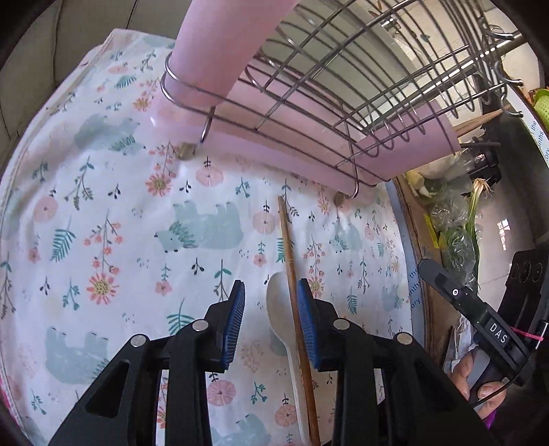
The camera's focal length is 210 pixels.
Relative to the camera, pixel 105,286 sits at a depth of 0.100 m.
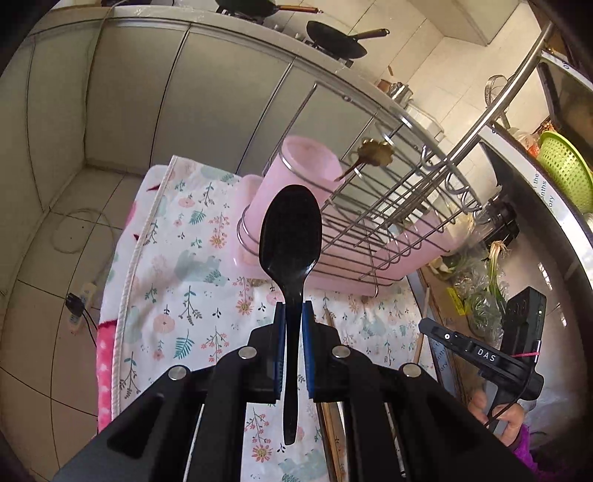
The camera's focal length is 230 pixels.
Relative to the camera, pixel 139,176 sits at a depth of 0.856 m.
